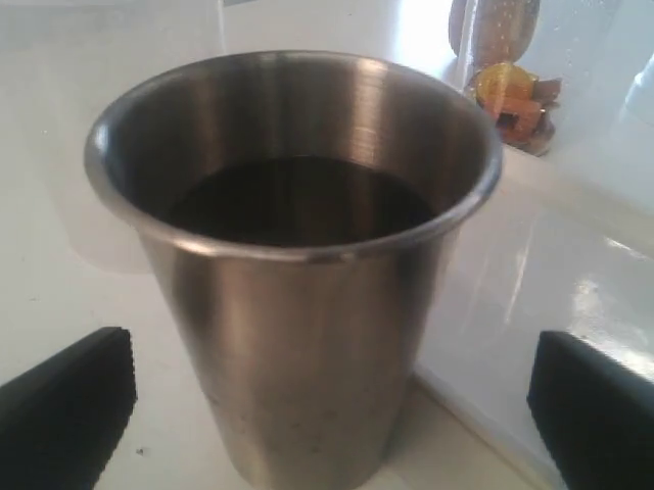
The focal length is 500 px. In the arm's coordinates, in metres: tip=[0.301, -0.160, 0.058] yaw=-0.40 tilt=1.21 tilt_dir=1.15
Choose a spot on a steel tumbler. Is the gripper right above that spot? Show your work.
Steel tumbler: at (297, 276)
Where the gripper would land: (321, 477)
Error right in the picture ≈ -0.007 m
Error up in the picture ≈ -0.014 m (as if seen from straight overhead; perspective puts the point's pixel above the landing spot)
Picture right, in the arm's axes = (cos(yaw), sin(yaw)) = (cos(-0.40), sin(-0.40)) = (0.921, -0.389)
Picture up, in the arm's axes = (-sin(yaw), cos(yaw)) = (0.389, 0.921)
Move = error right * picture right + error up * picture up = -0.007 * (0.921, -0.389) + (-0.014) * (0.389, 0.921) = (-0.012, -0.010) m
Goal = tip + move = (0.301, -0.160) + (-0.012, -0.010) = (0.289, -0.170) m
Length of the move = sqrt((-0.012)^2 + (-0.010)^2) = 0.016 m
Lined up (within 0.02 m)? 0.016 < 0.02, so yes
